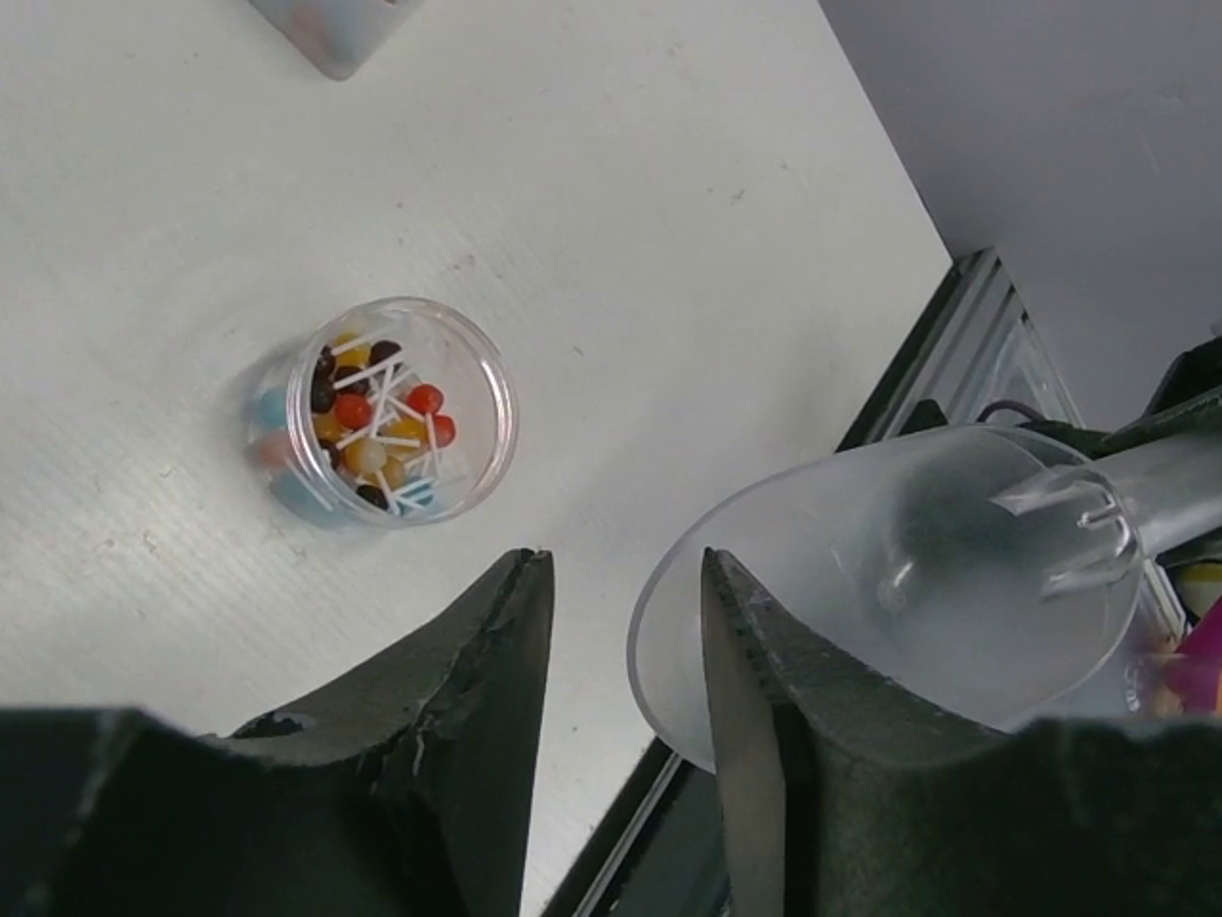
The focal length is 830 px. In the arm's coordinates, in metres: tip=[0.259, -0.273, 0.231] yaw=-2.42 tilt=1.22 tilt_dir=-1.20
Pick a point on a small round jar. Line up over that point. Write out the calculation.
Small round jar: at (380, 411)
Where the gripper would land: (236, 602)
Gap right in the picture ≈ 0.041 m
Gap up in the picture ≈ 0.076 m
Picture right, in the arm's axes = (cos(yaw), sin(yaw)) = (cos(-2.42), sin(-2.42)) = (-0.751, -0.661)
Picture up, in the arm's axes = (-sin(yaw), cos(yaw)) = (0.661, -0.751)
Move = gap right × picture right + gap up × picture up = 0.041 × (-0.751, -0.661) + 0.076 × (0.661, -0.751) = (0.019, -0.084) m
Target = tip + move = (0.259, -0.273) + (0.019, -0.084) = (0.278, -0.357) m
Distance to move = √(0.019² + (-0.084)²) = 0.086 m
Lined up before moving (within 0.02 m)? 0.086 ≥ 0.02, so no
